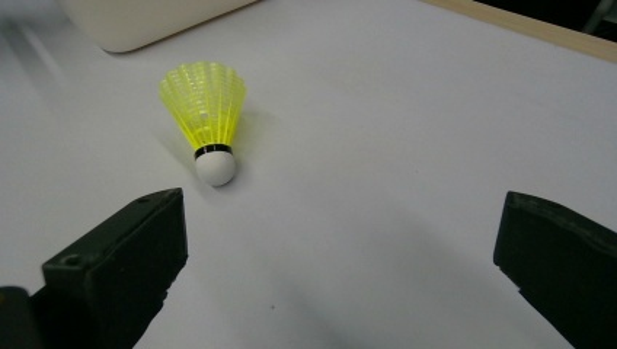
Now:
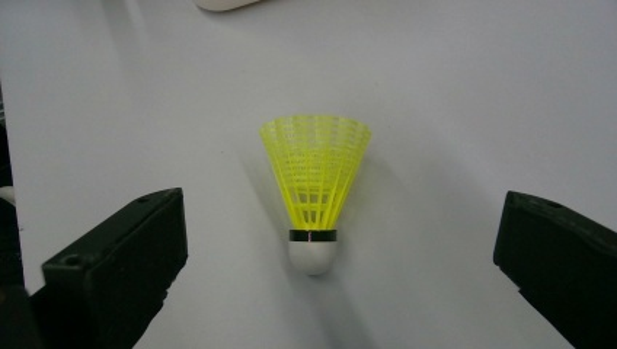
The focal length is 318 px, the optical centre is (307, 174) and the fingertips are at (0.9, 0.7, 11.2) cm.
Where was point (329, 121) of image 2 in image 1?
[203, 66]
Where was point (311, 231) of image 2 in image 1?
[207, 146]
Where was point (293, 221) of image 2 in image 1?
[194, 146]
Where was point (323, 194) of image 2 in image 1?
[212, 119]
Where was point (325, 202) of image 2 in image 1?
[214, 125]
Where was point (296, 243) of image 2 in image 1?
[198, 159]
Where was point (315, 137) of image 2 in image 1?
[195, 79]
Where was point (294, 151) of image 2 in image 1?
[183, 92]
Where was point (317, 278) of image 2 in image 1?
[225, 190]
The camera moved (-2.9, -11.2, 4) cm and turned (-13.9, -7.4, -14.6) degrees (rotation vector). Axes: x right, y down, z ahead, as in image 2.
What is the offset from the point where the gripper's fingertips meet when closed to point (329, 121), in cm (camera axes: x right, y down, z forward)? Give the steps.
Match in image 1: (203, 66)
Lens distortion: small
Without the rotation = (203, 66) rotated by (13.9, 7.4, 14.6) degrees = (280, -45)
Parallax in y = -45 − 121 = -166 px
Pixels from centre = -45 − 174 = -219 px
Depth = (focal length × move down − pixels from centre × move ahead) ÷ parallax = (318 × (-11.2) − (-219) × 4) ÷ (-166) = (-3561.6 − (-876)) ÷ (-166) = -2685.6 ÷ (-166) = 16.2 cm
Right of the camera = (x − centre x) × depth ÷ focal length = (329 − 307) × 16.2 ÷ 318 = 1.1 cm
Down from the camera = (y − centre y) × depth ÷ focal length = (121 − 174) × 16.2 ÷ 318 = -2.7 cm
From the fingertips = (right, down, depth) − fingertips = (1.1, -2.7, 16.2) − (0.9, 0.7, 11.2) = (0.2, -3.4, 5.0) cm
Would closing now pinch that exact spot? no
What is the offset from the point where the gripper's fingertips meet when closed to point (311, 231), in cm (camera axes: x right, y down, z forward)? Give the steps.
Match in image 1: (207, 146)
Lens distortion: small
Without the rotation = (207, 146) rotated by (13.9, 7.4, 14.6) degrees = (266, 47)
Parallax in y = 47 − 231 = -184 px
Pixels from centre = 47 − 174 = -127 px
Depth = (focal length × move down − pixels from centre × move ahead) ÷ parallax = (318 × (-11.2) − (-127) × 4) ÷ (-184) = (-3561.6 − (-508)) ÷ (-184) = -3053.6 ÷ (-184) = 16.6 cm
Right of the camera = (x − centre x) × depth ÷ focal length = (311 − 307) × 16.6 ÷ 318 = 0.2 cm
Down from the camera = (y − centre y) × depth ÷ focal length = (231 − 174) × 16.6 ÷ 318 = 3.0 cm
From the fingertips = (right, down, depth) − fingertips = (0.2, 3.0, 16.6) − (0.9, 0.7, 11.2) = (-0.7, 2.3, 5.4) cm
Would closing now pinch that exact spot? no
